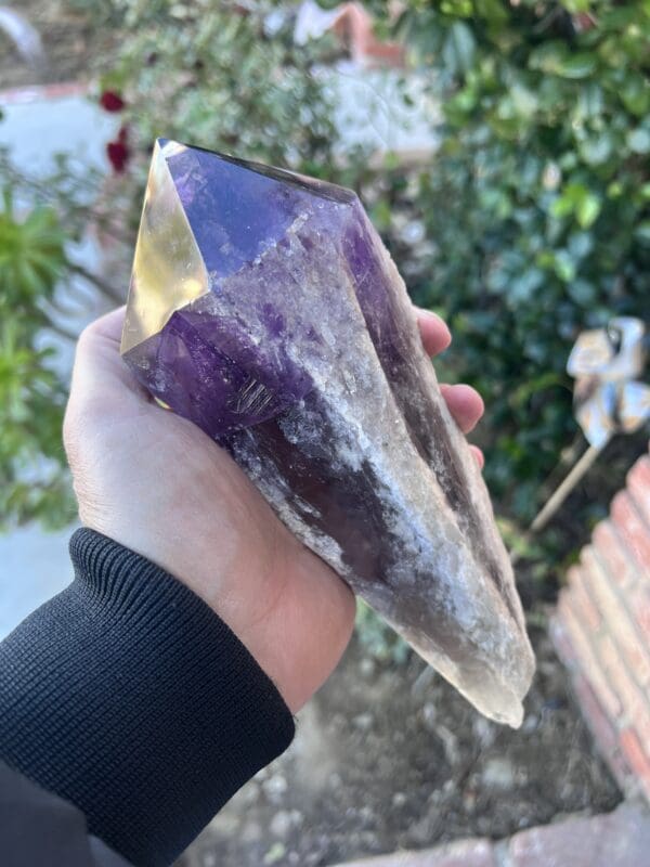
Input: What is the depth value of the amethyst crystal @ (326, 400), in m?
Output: 0.317 m
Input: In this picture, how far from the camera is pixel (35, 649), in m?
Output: 0.323 m
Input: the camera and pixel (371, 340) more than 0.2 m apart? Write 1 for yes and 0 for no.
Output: 1
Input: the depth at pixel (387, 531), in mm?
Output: 348 mm
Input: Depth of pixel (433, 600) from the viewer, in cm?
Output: 36.9 cm
